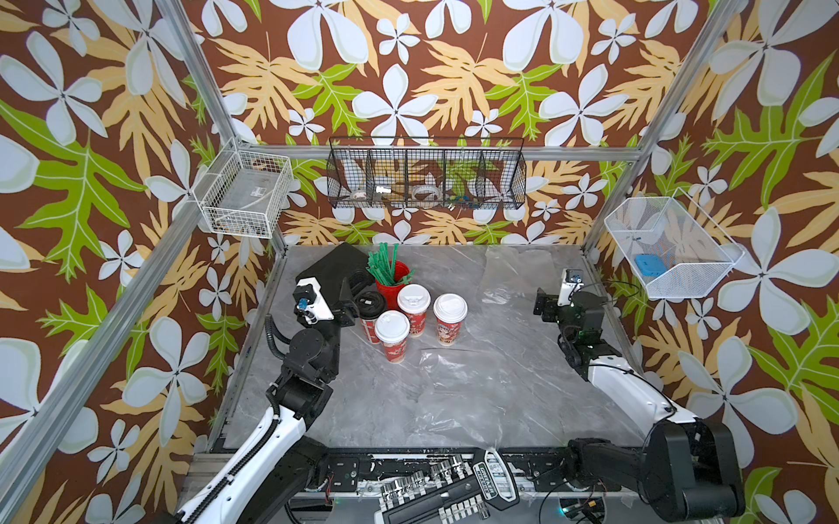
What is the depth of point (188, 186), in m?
0.761
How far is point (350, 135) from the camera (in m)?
0.922
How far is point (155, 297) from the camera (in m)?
0.662
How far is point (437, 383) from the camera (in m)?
0.874
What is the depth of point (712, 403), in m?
0.706
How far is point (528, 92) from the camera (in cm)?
83.2
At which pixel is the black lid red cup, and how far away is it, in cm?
(368, 305), 84.9 cm
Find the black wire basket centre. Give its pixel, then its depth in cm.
(450, 171), 97.4 cm
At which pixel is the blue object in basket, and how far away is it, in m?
(649, 265), 0.818 m
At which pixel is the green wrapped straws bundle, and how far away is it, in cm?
(383, 269), 97.0 cm
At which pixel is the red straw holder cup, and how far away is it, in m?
(400, 269), 0.981 m
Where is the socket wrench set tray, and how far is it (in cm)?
(452, 491), 72.4 cm
